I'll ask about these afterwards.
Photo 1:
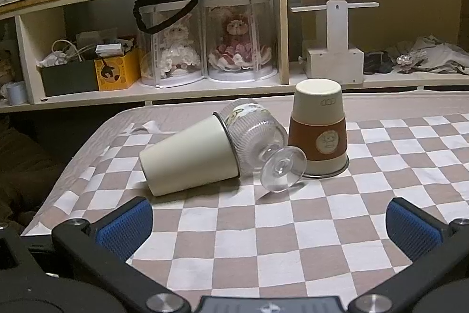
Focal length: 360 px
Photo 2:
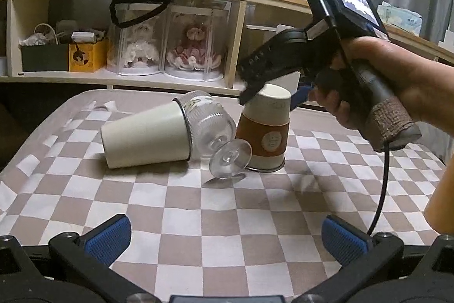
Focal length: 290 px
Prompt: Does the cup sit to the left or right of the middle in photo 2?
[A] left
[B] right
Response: A

